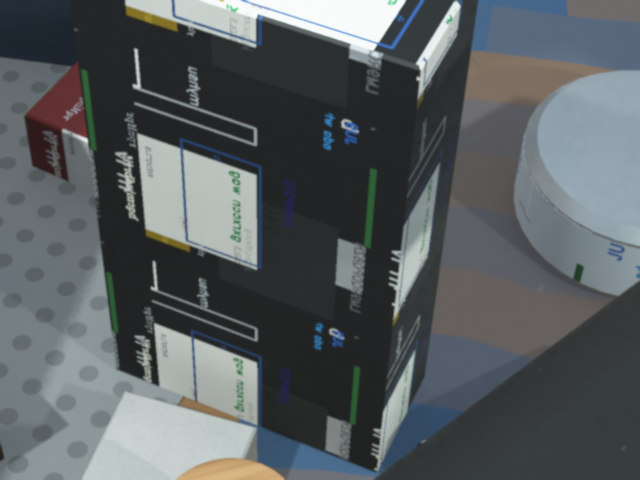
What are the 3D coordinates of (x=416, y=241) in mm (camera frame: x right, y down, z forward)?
(25, 0, 381)

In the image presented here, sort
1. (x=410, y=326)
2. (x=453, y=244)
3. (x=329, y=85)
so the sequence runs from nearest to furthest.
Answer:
(x=329, y=85)
(x=410, y=326)
(x=453, y=244)

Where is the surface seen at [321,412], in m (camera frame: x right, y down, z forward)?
(0.000, 0.051, 0.434)

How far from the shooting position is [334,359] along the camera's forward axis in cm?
41.2

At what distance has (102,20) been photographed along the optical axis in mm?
354

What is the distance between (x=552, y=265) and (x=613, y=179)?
0.121 ft

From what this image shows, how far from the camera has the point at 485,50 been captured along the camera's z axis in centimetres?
57.7

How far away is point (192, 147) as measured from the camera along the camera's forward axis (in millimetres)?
373

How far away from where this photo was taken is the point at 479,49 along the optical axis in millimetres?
577

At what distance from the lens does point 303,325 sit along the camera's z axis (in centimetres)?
40.7

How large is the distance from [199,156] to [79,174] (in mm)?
150

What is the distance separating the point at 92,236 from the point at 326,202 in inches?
6.34

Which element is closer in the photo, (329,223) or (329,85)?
(329,85)

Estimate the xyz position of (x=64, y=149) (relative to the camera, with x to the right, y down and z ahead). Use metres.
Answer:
(-0.089, -0.032, 0.508)

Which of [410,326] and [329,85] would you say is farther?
[410,326]

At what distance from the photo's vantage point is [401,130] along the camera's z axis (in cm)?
33.7

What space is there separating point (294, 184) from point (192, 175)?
31 mm

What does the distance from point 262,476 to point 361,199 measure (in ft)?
0.252

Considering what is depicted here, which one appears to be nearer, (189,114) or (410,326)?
(189,114)

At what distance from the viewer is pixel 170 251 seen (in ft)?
1.341

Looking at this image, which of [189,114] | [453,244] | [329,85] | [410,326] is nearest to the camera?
[329,85]

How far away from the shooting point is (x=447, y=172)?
15.32 inches

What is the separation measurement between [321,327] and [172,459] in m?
0.062
